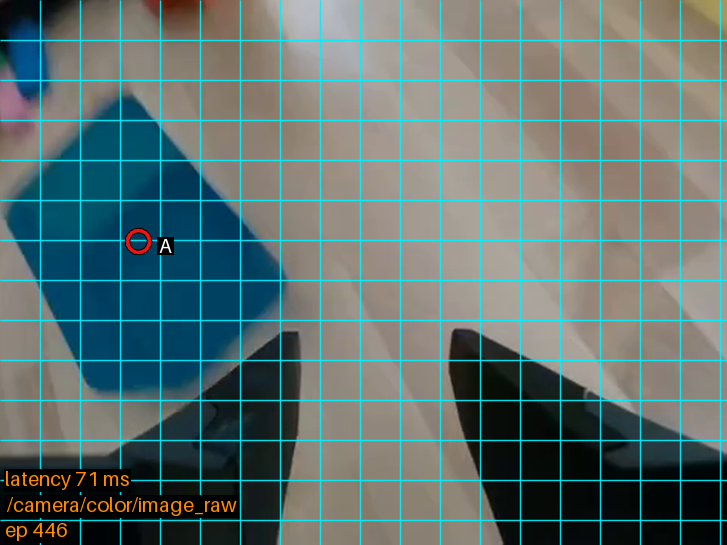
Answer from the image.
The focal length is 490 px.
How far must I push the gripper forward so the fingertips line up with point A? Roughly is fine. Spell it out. twenty-six centimetres
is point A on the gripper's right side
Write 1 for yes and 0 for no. 0
